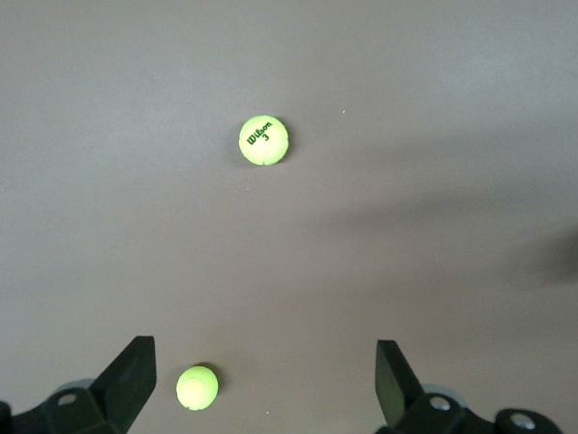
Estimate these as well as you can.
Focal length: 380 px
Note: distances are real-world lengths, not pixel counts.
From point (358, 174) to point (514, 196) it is 24.3 centimetres.
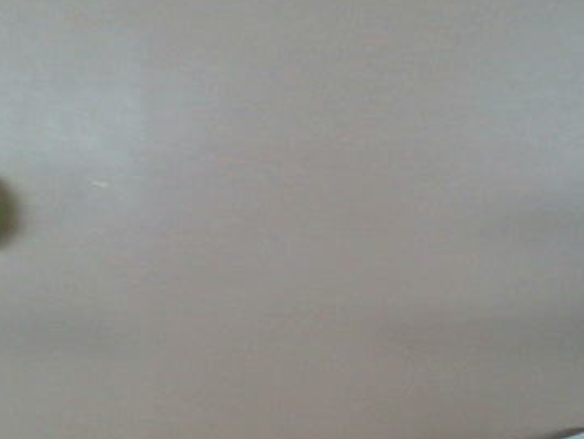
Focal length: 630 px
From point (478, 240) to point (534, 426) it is 17.1 centimetres.
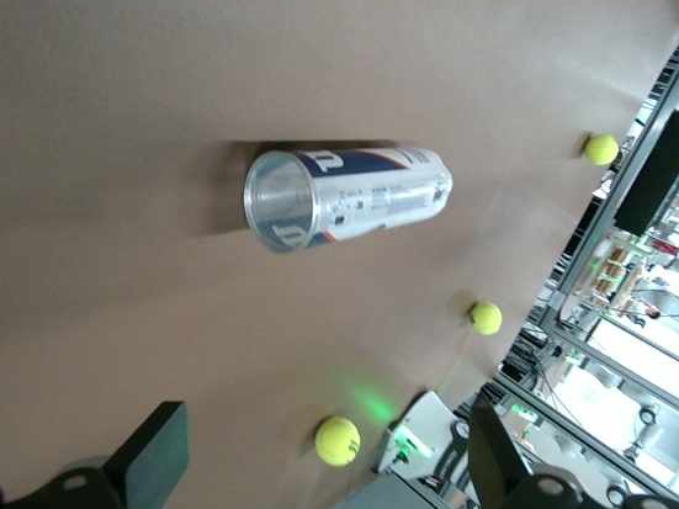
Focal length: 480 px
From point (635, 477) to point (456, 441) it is 85.1 centimetres.
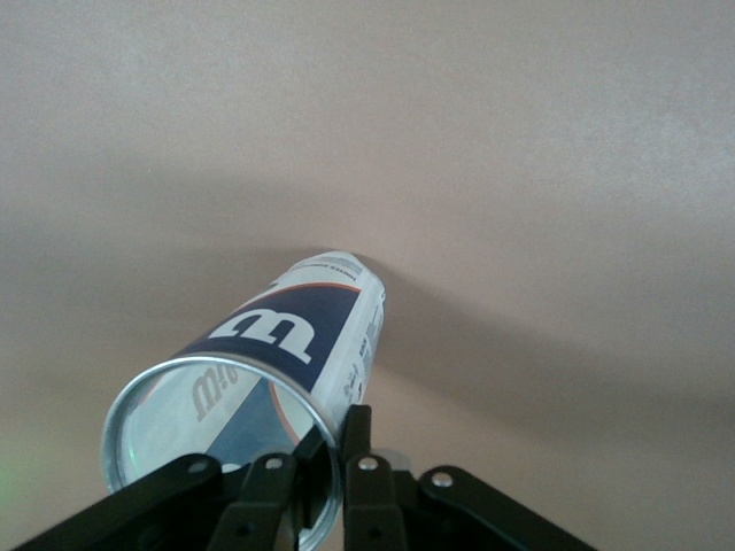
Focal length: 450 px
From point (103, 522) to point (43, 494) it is 43.9 centimetres.
